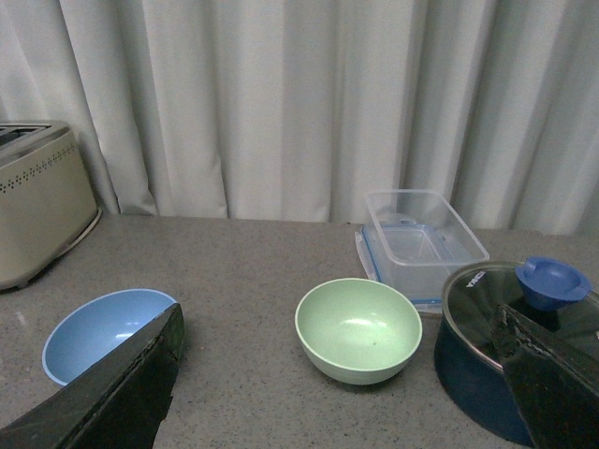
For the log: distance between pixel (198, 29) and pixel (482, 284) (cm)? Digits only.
49.9
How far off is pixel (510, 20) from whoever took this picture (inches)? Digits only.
20.9
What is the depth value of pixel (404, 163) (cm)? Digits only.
64.5
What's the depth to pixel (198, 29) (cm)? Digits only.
52.7
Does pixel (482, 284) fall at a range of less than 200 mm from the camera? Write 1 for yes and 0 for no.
0
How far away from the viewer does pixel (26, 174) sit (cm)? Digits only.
50.8
